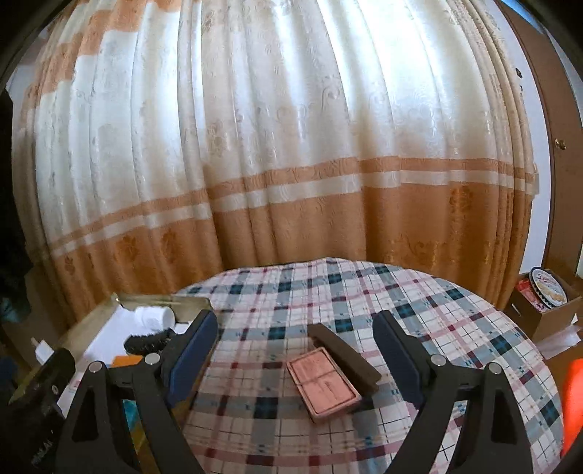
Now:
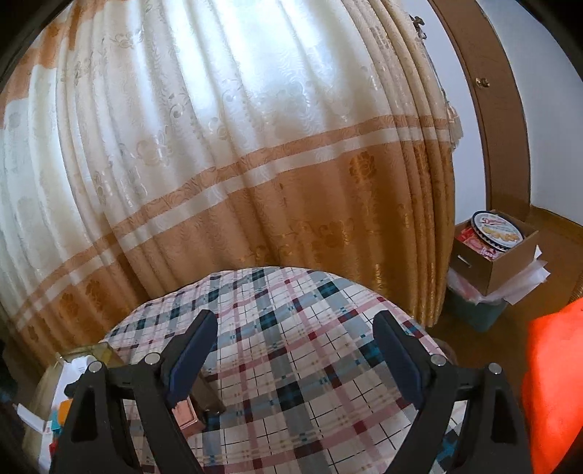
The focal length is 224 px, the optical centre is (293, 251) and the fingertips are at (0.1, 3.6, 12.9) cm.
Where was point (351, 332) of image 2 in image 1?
[481, 328]
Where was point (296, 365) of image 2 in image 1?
[442, 350]
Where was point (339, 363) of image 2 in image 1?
[478, 350]
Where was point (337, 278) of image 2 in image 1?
[458, 287]
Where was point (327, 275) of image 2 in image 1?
[449, 283]
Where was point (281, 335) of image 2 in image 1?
[422, 324]
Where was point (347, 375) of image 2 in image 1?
[485, 359]
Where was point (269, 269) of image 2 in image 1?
[391, 267]
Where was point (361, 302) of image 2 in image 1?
[483, 308]
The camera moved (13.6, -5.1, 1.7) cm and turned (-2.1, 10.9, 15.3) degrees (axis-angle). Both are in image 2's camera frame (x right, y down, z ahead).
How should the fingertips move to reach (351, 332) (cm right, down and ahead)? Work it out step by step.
Same point in image 1: (481, 328)
Lens distortion: too large to triangulate
Estimated depth ≈ 19.8 cm
Right of the camera ≈ 5.4 cm
Down from the camera ≈ 7.7 cm
Offset = (right, down, depth) − fingertips = (5.4, 7.7, 19.8) − (0.1, 3.6, 12.9) = (5.3, 4.1, 6.9) cm
Is that point where the fingertips would close? no
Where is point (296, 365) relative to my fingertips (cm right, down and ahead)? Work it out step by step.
Same point in image 1: (442, 350)
Lens distortion: too large to triangulate
Estimated depth ≈ 18.9 cm
Right of the camera ≈ 0.2 cm
Down from the camera ≈ 10.6 cm
Offset = (right, down, depth) − fingertips = (0.2, 10.6, 18.9) − (0.1, 3.6, 12.9) = (0.1, 7.0, 6.0) cm
Is that point where the fingertips would close? no
